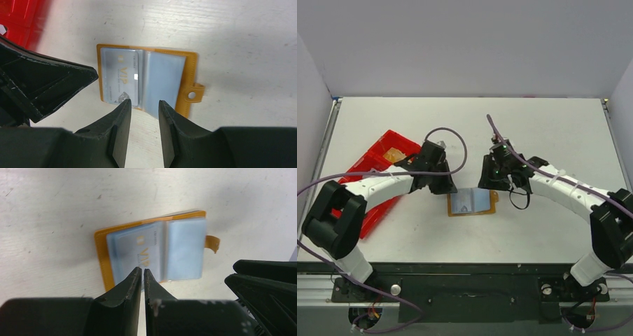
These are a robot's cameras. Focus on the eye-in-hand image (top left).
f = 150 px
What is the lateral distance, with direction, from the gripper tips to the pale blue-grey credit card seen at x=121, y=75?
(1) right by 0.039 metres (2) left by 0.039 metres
2

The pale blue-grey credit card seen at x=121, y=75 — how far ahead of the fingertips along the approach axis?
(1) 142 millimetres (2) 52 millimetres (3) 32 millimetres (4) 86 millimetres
4

